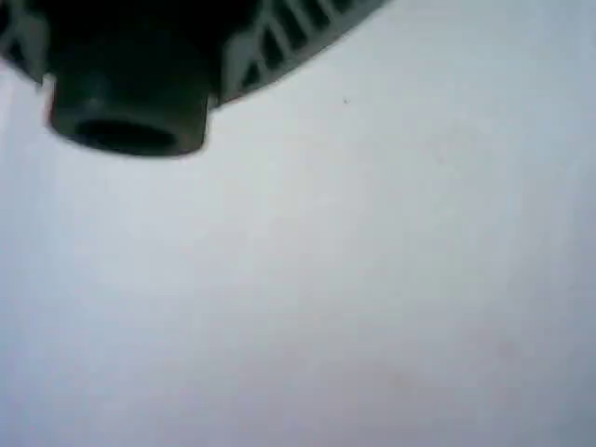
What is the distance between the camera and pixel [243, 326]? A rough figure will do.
0.26 metres
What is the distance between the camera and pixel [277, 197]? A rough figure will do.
0.26 metres
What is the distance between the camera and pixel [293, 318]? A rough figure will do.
0.26 metres
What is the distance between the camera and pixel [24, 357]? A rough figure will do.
0.27 metres
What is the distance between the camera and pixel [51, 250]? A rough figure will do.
0.26 metres
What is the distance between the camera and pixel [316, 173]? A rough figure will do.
0.26 metres
